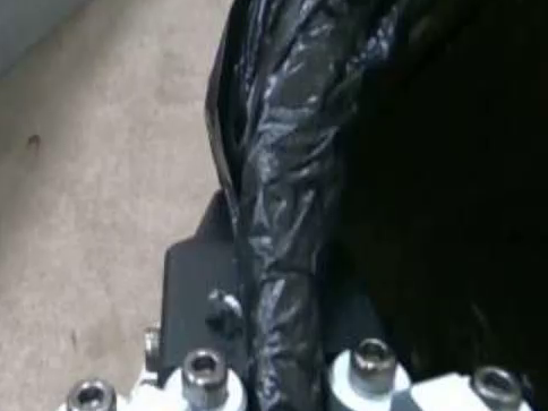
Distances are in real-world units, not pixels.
The segment joining the spot at pixel x=1, y=254 and the spot at pixel x=36, y=327 has a length of 10 cm.
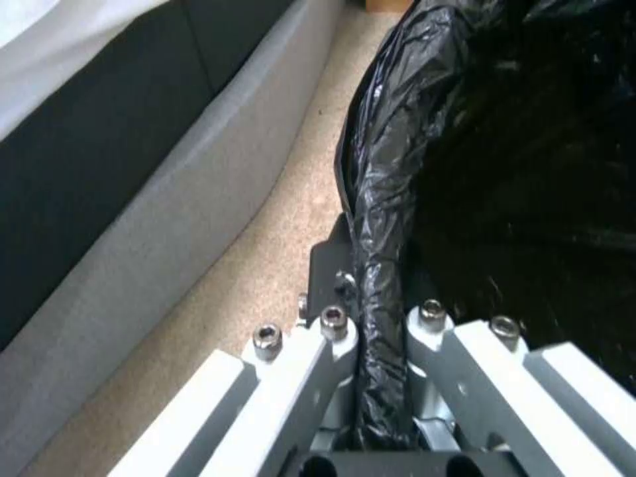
The segment joining the spot at pixel x=311, y=98 and the spot at pixel x=311, y=142 has a length of 13 cm.
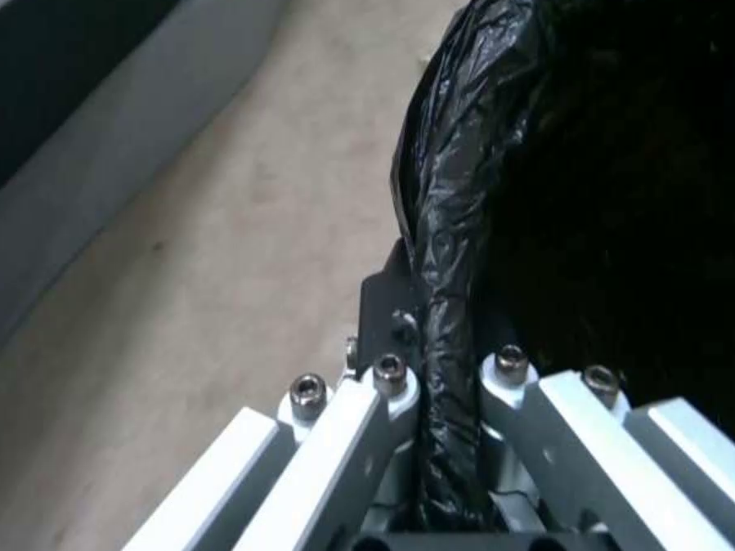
The segment joining the spot at pixel x=24, y=303 and the spot at pixel x=527, y=41 has a length of 78 cm.
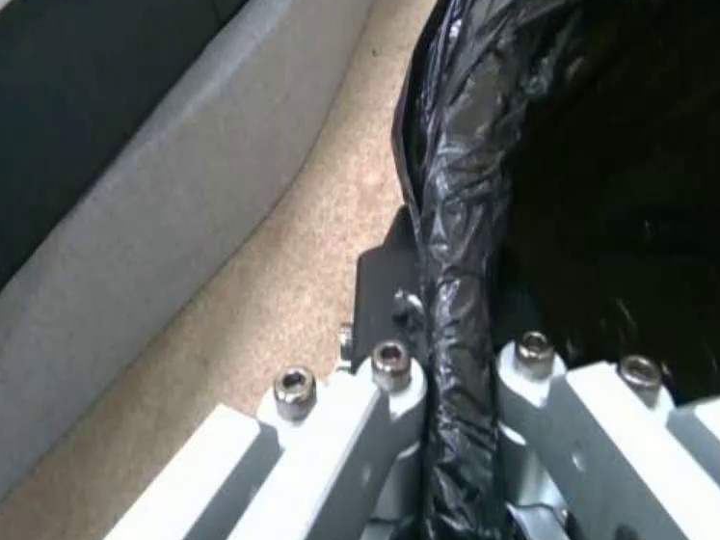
The segment joining the spot at pixel x=6, y=55 and the spot at pixel x=279, y=34 has a length of 29 cm.
